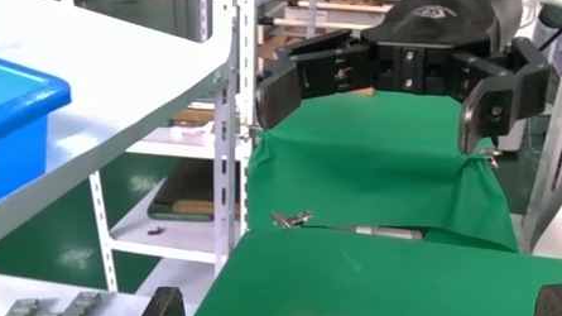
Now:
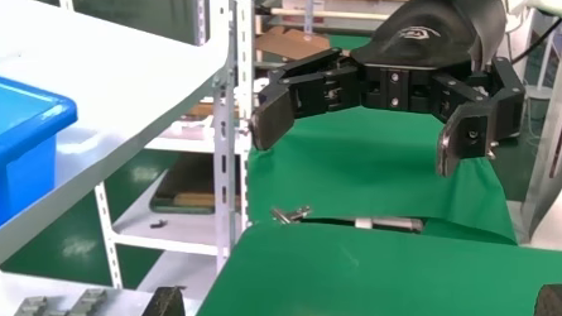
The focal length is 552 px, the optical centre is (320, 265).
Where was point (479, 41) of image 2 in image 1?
[497, 22]
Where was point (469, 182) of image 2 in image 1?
[471, 191]
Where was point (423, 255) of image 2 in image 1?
[427, 262]
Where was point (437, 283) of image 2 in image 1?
[442, 290]
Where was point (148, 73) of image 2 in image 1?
[148, 67]
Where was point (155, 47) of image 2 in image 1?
[156, 42]
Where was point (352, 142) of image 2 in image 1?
[354, 150]
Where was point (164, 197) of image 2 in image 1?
[163, 204]
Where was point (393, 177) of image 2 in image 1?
[395, 186]
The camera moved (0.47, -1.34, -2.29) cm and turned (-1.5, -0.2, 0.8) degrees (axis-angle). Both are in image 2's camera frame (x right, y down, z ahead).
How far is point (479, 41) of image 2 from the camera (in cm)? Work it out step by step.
Match in image 1: (497, 22)
Lens distortion: small
Corrected for the turn = (497, 22) rotated by (1.5, 0.2, -0.8) degrees = (498, 2)
Parallax in y = 2 - 41 = -39 px
Pixels from centre = 2 - 265 = -263 px
Depth = (focal length * move down - pixels from centre * move ahead) / parallax = (552 * (-1.34) - (-263) * (-2.29)) / (-39) = (-739.68 - 602.27) / (-39) = -1341.95 / (-39) = 34.4 cm
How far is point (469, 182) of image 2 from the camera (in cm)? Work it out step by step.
Match in image 1: (471, 191)
Lens distortion: small
Corrected for the turn = (471, 191) rotated by (1.5, 0.2, -0.8) degrees = (473, 174)
Parallax in y = 174 - 182 = -8 px, too small to triangulate
Depth by eye ~ 143.2 cm
